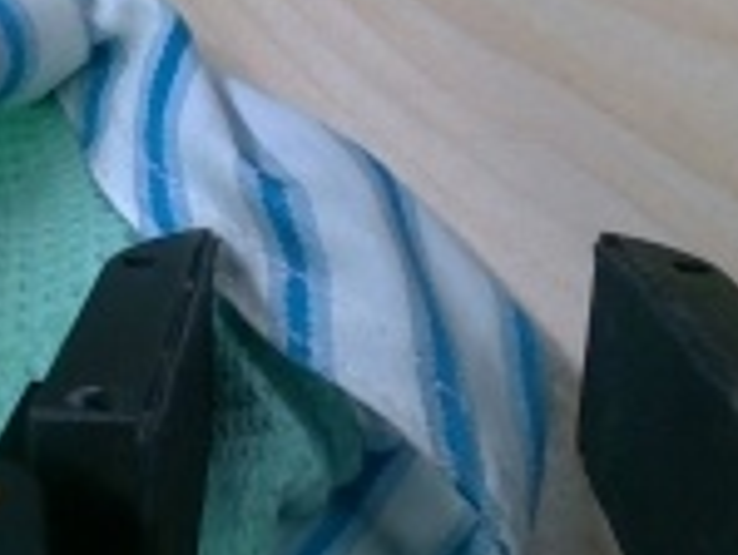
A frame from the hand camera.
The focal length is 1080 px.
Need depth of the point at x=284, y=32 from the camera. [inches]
5.5

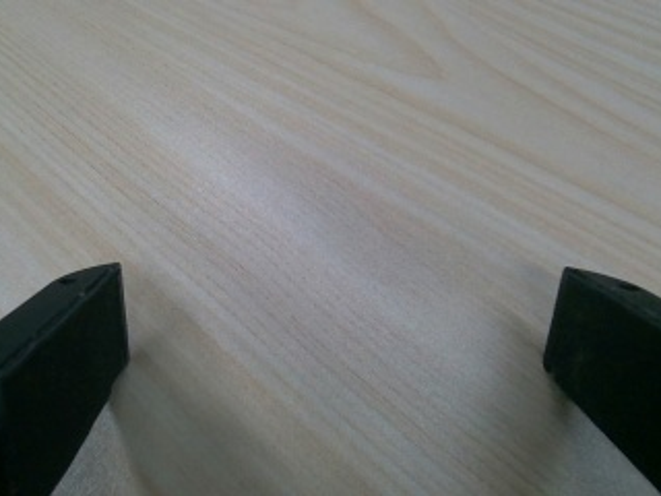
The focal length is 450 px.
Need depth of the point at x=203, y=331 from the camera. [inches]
3.9

